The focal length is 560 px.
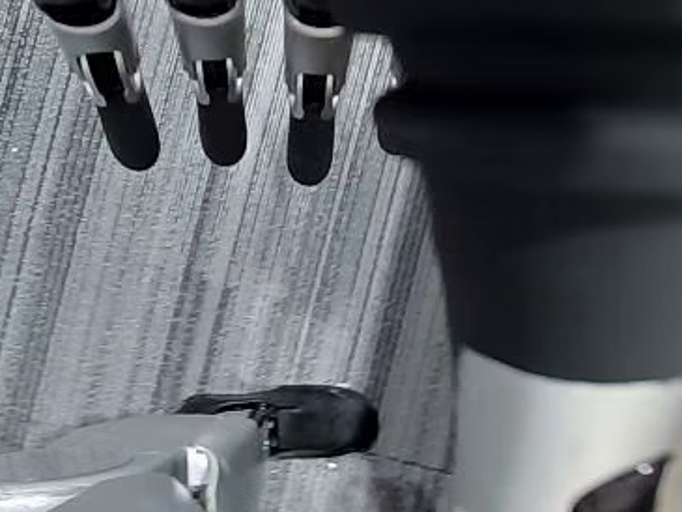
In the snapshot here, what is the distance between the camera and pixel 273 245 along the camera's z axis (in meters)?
0.554

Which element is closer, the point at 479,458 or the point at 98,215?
the point at 479,458

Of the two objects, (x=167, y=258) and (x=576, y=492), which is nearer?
(x=576, y=492)

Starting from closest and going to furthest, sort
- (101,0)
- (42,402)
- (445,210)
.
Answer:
(445,210) < (101,0) < (42,402)

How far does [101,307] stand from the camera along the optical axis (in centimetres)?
51.0

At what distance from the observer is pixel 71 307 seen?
50.5 cm

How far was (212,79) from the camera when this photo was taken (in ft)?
0.567

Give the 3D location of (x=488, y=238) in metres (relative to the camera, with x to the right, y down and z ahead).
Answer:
(0.015, -0.002, 0.065)

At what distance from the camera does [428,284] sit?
0.587m

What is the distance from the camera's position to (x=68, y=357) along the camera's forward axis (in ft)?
1.634

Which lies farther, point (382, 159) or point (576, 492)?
point (382, 159)

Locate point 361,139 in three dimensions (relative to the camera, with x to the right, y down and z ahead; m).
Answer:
(0.017, -0.112, 0.591)

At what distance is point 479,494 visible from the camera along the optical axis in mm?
84

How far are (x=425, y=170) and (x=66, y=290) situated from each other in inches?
20.33

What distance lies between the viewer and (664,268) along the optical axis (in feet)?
0.200

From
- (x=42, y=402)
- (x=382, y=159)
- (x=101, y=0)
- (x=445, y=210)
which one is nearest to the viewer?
(x=445, y=210)

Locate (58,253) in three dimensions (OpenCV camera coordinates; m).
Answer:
(-0.266, -0.004, 0.509)

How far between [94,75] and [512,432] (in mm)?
131

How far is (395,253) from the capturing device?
58.3 cm

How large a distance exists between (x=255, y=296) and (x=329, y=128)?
14.73 inches

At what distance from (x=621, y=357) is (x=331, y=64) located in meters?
0.119

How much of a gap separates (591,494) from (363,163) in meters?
0.526

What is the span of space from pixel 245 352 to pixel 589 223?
497mm
